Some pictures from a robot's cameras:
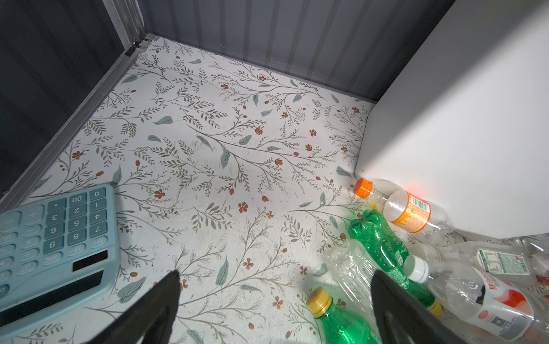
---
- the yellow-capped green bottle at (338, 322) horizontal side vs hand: Right
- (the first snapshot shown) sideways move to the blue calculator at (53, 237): 258 millimetres to the left
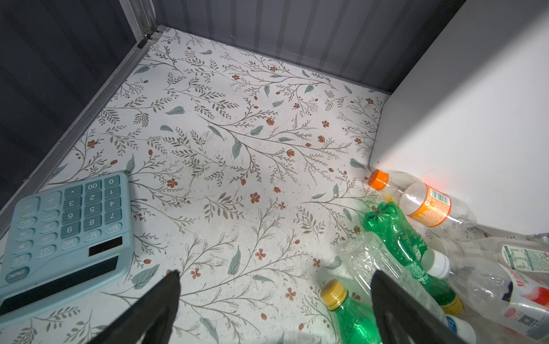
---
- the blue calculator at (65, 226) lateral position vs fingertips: 246 millimetres to the left
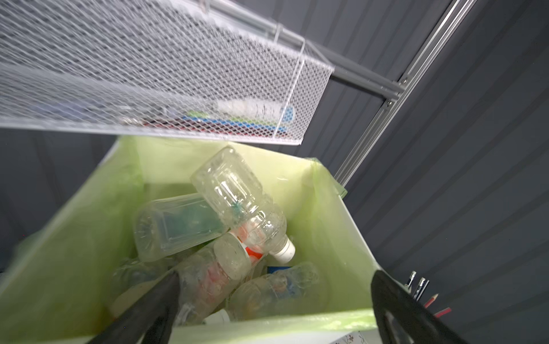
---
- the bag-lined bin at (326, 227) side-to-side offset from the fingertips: 79 millimetres to the right
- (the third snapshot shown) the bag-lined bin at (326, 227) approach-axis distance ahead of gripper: 156 millimetres
